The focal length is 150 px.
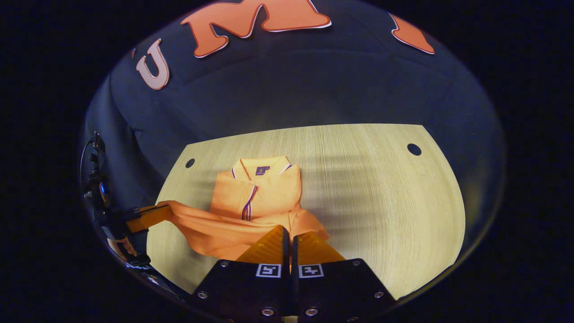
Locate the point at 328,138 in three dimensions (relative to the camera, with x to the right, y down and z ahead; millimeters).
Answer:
(129, -97, 432)

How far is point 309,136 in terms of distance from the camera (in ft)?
1.499

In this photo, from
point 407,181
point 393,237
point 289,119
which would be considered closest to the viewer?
point 393,237

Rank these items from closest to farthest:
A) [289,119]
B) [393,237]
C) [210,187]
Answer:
[393,237]
[210,187]
[289,119]

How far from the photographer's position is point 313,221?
0.142m

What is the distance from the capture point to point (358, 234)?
234mm

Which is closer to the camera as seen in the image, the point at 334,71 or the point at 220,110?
the point at 334,71

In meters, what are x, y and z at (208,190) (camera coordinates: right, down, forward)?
(-0.247, 0.089, 0.399)

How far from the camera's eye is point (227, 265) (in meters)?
0.062

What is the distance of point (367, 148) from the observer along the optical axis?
0.371 m

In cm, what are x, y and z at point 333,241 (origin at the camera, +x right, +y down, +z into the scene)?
(9.1, 17.1, 24.0)

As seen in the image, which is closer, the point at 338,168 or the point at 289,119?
the point at 338,168

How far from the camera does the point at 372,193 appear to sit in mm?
284

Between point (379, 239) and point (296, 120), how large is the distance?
0.457 metres

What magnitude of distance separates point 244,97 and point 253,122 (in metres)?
0.121

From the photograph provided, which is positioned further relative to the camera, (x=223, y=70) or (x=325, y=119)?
(x=325, y=119)

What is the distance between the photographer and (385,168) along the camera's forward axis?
315mm

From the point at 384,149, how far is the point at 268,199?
36.4 centimetres

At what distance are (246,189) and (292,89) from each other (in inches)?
13.31

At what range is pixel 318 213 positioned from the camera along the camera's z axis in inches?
11.42

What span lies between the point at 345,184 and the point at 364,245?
167mm

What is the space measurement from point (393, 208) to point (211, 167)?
1.865ft

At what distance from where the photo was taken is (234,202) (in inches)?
13.44
